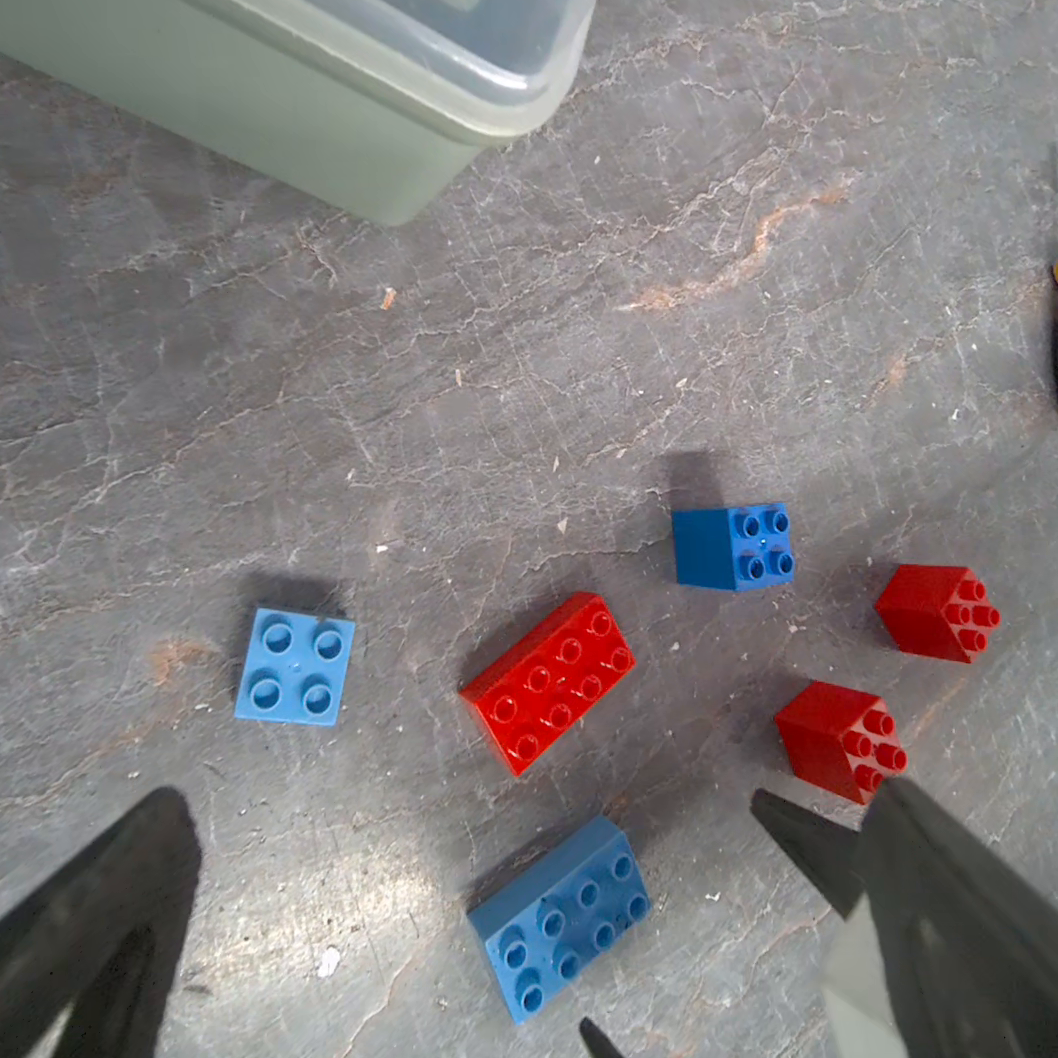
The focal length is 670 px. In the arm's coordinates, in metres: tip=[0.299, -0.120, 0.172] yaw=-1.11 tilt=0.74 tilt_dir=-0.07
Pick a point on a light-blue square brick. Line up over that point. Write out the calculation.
Light-blue square brick: at (297, 668)
Spot straight below the gripper: (342, 676)
Offset right in the picture ≈ -0.014 m
Offset up in the picture ≈ 0.004 m
Picture right, in the arm's axes = (cos(yaw), sin(yaw)) = (cos(-1.11), sin(-1.11)) = (0.445, -0.896)
Picture up, in the arm's axes = (-sin(yaw), cos(yaw)) = (0.896, 0.445)
Move = offset right · picture right + offset up · picture up = -0.014 · (0.445, -0.896) + 0.004 · (0.896, 0.445) = (-0.003, 0.014) m
Goal = tip + move = (0.299, -0.120) + (-0.003, 0.014) = (0.296, -0.106) m
Distance to move = √((-0.003)² + 0.014²) = 0.014 m
Lined up to begin with (within 0.02 m)? 0.014 < 0.02, so yes
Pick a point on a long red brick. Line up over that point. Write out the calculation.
Long red brick: at (550, 682)
Spot straight below the gripper: (342, 676)
Offset right in the picture ≈ 0.079 m
Offset up in the picture ≈ -0.008 m
Picture right, in the arm's axes = (cos(yaw), sin(yaw)) = (cos(-1.11), sin(-1.11)) = (0.445, -0.896)
Picture up, in the arm's axes = (-sin(yaw), cos(yaw)) = (0.896, 0.445)
Move = offset right · picture right + offset up · picture up = 0.079 · (0.445, -0.896) + (-0.008) · (0.896, 0.445) = (0.028, -0.074) m
Goal = tip + move = (0.299, -0.120) + (0.028, -0.074) = (0.327, -0.194) m
Distance to move = √(0.028² + (-0.074)²) = 0.079 m
Lined up to begin with (within 0.02 m)? 0.079 ≥ 0.02, so no
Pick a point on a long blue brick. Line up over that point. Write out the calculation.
Long blue brick: at (559, 915)
Spot straight below the gripper: (342, 676)
Offset right in the picture ≈ 0.082 m
Offset up in the picture ≈ -0.085 m
Picture right, in the arm's axes = (cos(yaw), sin(yaw)) = (cos(-1.11), sin(-1.11)) = (0.445, -0.896)
Picture up, in the arm's axes = (-sin(yaw), cos(yaw)) = (0.896, 0.445)
Move = offset right · picture right + offset up · picture up = 0.082 · (0.445, -0.896) + (-0.085) · (0.896, 0.445) = (-0.040, -0.111) m
Goal = tip + move = (0.299, -0.120) + (-0.040, -0.111) = (0.259, -0.231) m
Distance to move = √((-0.040)² + (-0.111)²) = 0.118 m
Lined up to begin with (within 0.02 m)? 0.118 ≥ 0.02, so no
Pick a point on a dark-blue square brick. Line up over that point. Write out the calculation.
Dark-blue square brick: at (734, 546)
Spot straight below the gripper: (342, 676)
Offset right in the picture ≈ 0.154 m
Offset up in the picture ≈ 0.041 m
Picture right, in the arm's axes = (cos(yaw), sin(yaw)) = (cos(-1.11), sin(-1.11)) = (0.445, -0.896)
Picture up, in the arm's axes = (-sin(yaw), cos(yaw)) = (0.896, 0.445)
Move = offset right · picture right + offset up · picture up = 0.154 · (0.445, -0.896) + 0.041 · (0.896, 0.445) = (0.105, -0.120) m
Goal = tip + move = (0.299, -0.120) + (0.105, -0.120) = (0.404, -0.240) m
Distance to move = √(0.105² + (-0.120)²) = 0.159 m
Lined up to begin with (within 0.02 m)? 0.159 ≥ 0.02, so no
